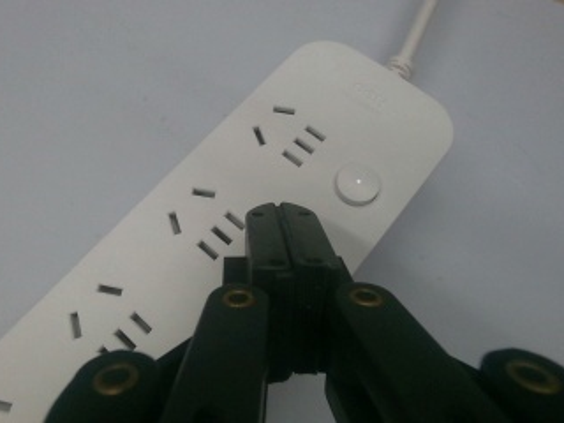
How wide is the round button, for grasping purposes?
0.6 in.
Measure the round button @ [356, 184] to the strip @ [215, 238], straight line.
a. 1.1 in
b. 1.9 in
b
